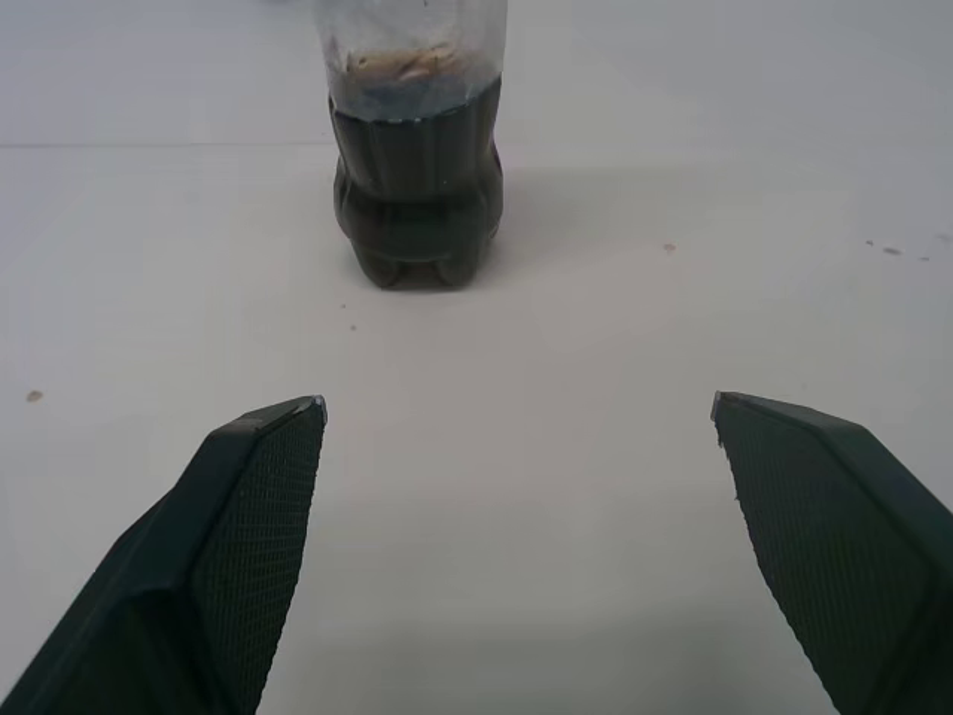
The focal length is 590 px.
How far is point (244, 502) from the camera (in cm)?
6.9
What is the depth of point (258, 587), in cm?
7.2
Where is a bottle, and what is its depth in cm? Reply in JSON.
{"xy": [414, 66], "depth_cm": 15.5}
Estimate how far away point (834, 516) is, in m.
0.07
